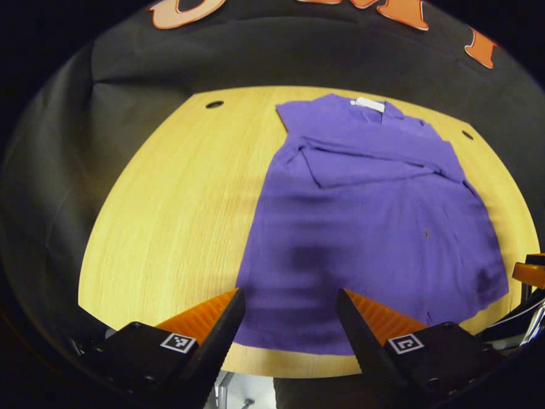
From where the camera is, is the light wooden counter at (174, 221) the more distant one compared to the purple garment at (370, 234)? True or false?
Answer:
True
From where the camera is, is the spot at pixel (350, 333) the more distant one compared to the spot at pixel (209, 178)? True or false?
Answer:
False
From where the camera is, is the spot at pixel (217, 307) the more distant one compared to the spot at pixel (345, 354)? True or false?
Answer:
False
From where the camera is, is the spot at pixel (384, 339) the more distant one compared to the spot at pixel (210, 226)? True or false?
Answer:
False
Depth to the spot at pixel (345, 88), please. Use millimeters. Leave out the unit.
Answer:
479
